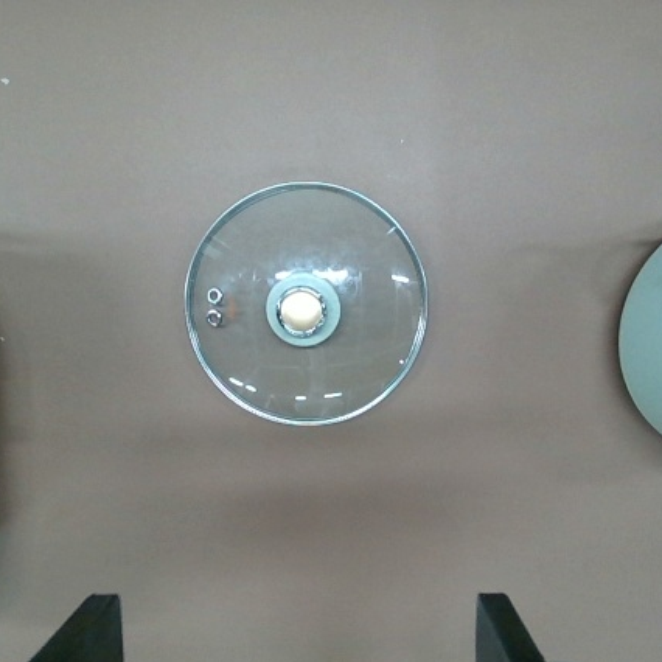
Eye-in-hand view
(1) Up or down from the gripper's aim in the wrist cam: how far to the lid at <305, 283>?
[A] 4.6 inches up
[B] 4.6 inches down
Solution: [A]
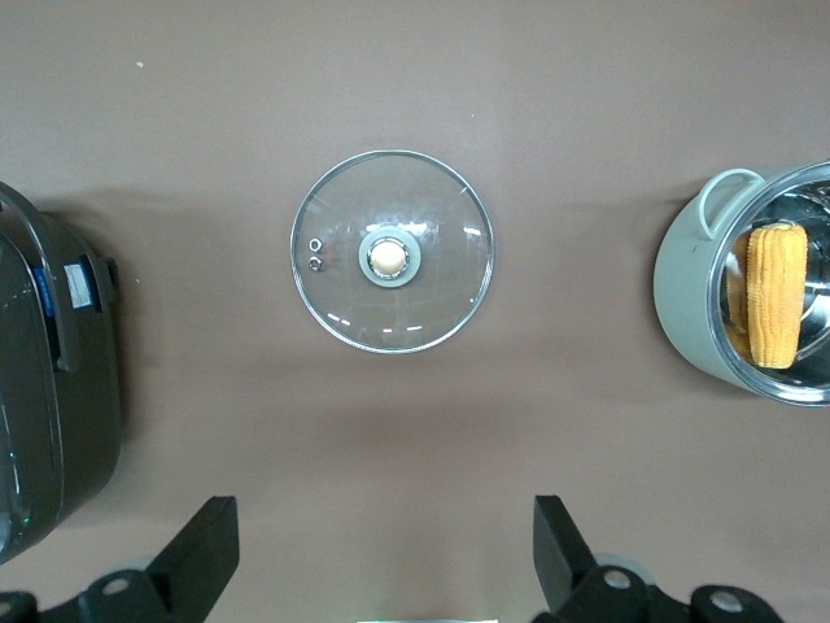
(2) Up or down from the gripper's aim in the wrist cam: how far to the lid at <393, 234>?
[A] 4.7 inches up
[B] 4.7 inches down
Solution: [A]
